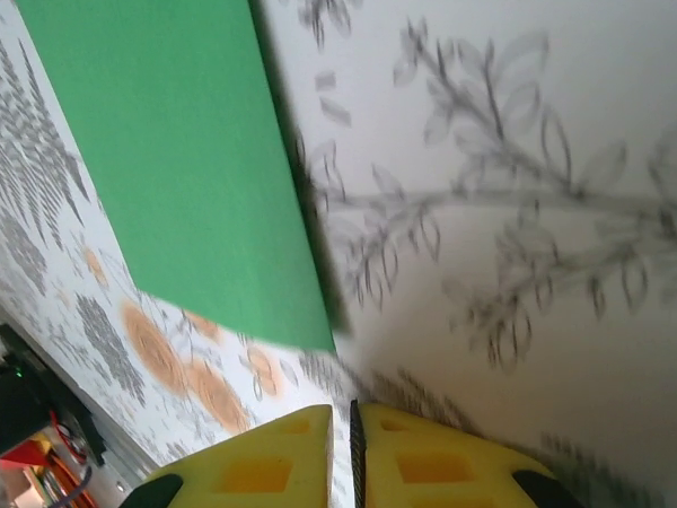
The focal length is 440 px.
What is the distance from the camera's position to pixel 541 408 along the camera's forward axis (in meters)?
0.06

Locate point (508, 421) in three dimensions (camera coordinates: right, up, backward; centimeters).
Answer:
(2.7, -2.7, -6.9)

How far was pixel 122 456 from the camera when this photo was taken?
330 millimetres

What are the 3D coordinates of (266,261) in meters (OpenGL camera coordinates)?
(-0.015, -0.002, -0.092)

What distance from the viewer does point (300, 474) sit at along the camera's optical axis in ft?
0.21

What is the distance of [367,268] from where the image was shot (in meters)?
0.07

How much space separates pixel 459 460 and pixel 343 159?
0.05 m

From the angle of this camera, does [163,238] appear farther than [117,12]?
Yes

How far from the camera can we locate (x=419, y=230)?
65mm

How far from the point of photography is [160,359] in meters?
0.17

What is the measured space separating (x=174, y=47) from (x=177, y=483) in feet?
0.25

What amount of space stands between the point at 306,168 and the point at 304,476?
0.157ft

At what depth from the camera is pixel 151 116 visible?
99 millimetres

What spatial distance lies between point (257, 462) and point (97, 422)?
1.110ft

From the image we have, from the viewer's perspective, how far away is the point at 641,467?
2.27 inches

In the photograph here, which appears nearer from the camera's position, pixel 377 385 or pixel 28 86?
pixel 377 385

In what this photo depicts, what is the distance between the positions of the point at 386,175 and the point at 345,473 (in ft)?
0.27

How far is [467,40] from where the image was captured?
5.0 cm

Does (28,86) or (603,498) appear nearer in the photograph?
(603,498)

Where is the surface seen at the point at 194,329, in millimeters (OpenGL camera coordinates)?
(-44, -23, -135)

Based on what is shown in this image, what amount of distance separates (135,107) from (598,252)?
3.89 inches

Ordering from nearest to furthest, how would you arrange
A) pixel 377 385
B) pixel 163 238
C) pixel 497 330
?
pixel 497 330 → pixel 377 385 → pixel 163 238

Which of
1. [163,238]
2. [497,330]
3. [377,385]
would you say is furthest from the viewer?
[163,238]
